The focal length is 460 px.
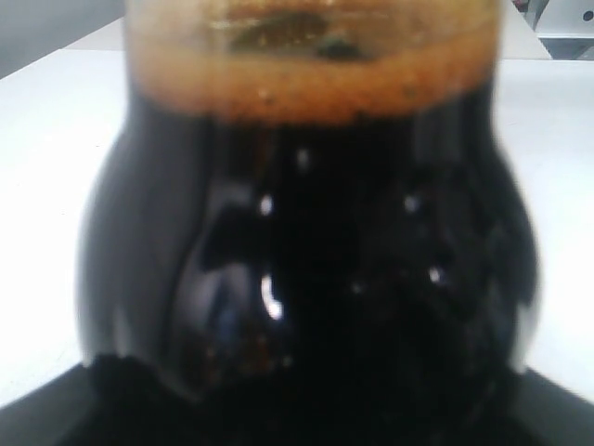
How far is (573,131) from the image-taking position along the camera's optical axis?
397 mm

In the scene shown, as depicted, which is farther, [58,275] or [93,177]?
[93,177]

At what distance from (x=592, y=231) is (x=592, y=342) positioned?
93mm

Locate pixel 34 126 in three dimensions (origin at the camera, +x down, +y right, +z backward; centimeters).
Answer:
(-7.4, -25.6, -45.3)

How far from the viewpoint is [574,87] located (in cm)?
46.6

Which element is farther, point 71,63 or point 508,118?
point 71,63

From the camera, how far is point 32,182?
1.211 ft

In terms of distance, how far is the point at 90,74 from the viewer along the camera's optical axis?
0.565 meters

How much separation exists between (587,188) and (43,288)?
0.369 meters

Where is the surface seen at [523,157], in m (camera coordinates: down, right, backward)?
(-0.036, 0.184, -0.371)

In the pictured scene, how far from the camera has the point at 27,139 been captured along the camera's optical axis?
0.431m

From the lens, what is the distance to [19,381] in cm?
22.6

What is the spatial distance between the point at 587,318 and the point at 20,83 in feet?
2.013

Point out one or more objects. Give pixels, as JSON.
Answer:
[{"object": "bottle", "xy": [306, 279]}]

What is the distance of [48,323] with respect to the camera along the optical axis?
0.254 metres

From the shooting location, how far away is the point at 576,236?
0.290m

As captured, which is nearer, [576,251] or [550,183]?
[576,251]

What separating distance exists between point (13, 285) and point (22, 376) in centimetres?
7.0
